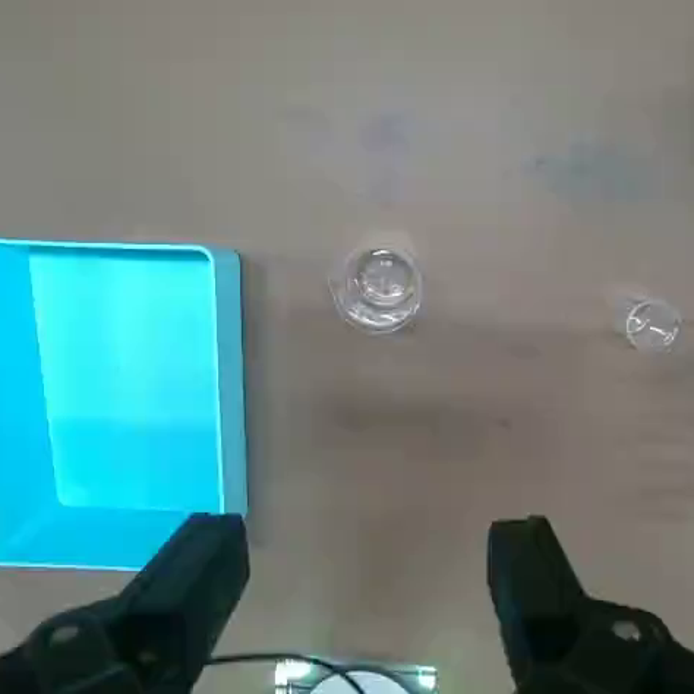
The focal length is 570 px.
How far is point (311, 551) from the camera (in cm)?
66.8
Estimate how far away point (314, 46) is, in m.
0.540
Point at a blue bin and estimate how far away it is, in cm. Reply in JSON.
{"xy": [229, 388], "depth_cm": 56.2}
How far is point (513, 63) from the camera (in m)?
0.539
